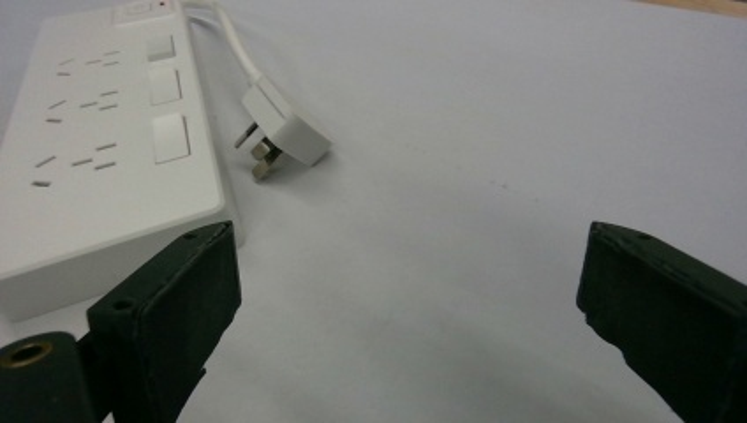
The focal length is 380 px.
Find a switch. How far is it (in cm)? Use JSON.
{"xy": [170, 126], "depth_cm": 16.8}
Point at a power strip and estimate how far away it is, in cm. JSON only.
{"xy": [113, 180], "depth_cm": 14.8}
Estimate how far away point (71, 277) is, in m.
0.131
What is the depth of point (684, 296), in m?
0.066
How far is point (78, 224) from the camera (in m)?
0.134
